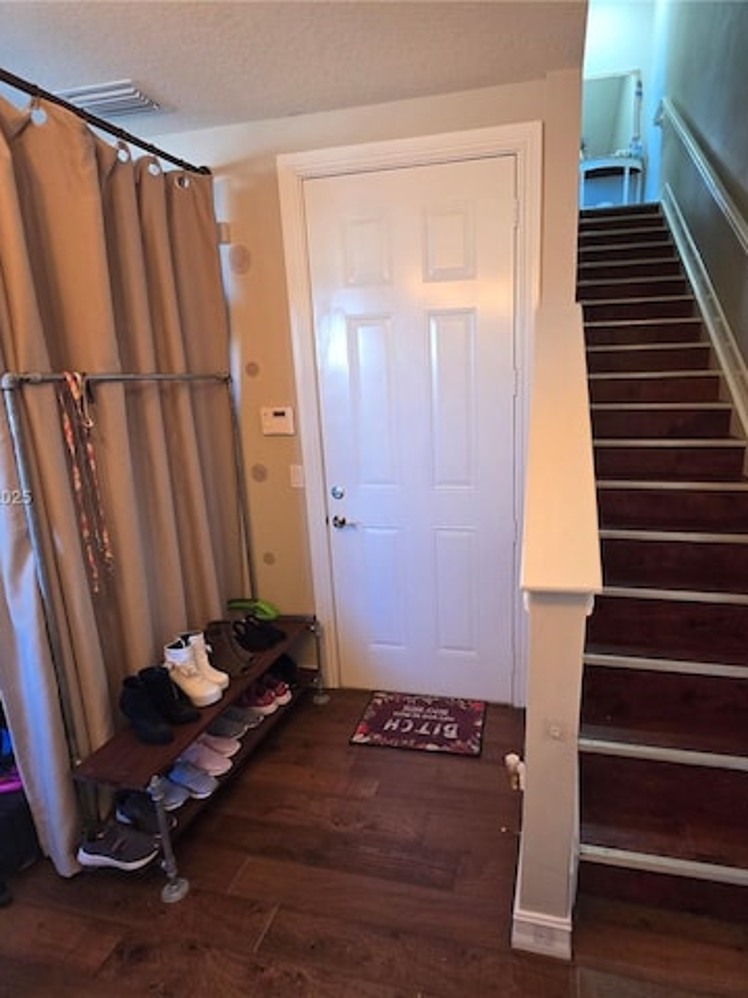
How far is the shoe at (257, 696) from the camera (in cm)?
222.1
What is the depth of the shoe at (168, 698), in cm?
168.5
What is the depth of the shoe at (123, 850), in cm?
154.2
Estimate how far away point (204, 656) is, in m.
1.838
